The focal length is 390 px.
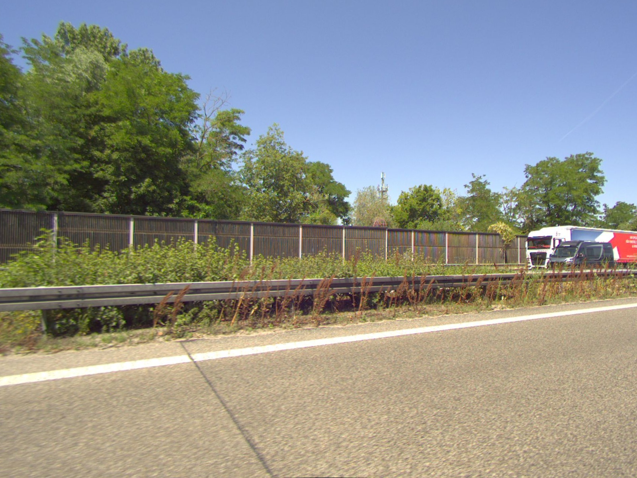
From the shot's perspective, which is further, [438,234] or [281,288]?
[438,234]

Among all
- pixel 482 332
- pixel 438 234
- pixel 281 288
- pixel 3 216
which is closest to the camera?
pixel 482 332

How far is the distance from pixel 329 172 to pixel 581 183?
112ft

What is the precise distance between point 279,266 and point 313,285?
39.6 inches

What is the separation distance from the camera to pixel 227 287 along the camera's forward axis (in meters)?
6.88

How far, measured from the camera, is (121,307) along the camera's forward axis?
6.33 m

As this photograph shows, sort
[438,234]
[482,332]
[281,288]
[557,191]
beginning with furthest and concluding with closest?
[557,191]
[438,234]
[281,288]
[482,332]

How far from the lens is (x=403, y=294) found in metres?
9.42

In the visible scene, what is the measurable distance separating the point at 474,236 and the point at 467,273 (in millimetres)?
33201

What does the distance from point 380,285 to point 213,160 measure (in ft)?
95.3

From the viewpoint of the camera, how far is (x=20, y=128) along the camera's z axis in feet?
77.9

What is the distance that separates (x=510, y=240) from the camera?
44810mm

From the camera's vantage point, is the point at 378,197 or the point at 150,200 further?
the point at 378,197

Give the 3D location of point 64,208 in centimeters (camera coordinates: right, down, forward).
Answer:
(-1596, -183, 2520)

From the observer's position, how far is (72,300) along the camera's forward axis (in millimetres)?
5774

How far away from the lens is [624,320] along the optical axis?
750cm

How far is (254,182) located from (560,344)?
30145mm

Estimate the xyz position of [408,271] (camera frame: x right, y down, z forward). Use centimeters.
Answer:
(197, 68, 852)

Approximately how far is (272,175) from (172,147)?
329 inches

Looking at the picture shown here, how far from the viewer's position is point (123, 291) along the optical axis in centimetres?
610

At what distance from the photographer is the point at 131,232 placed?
25.4 metres

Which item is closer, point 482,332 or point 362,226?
point 482,332

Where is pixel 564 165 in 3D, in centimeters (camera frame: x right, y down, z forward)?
(3160, -907, 4937)
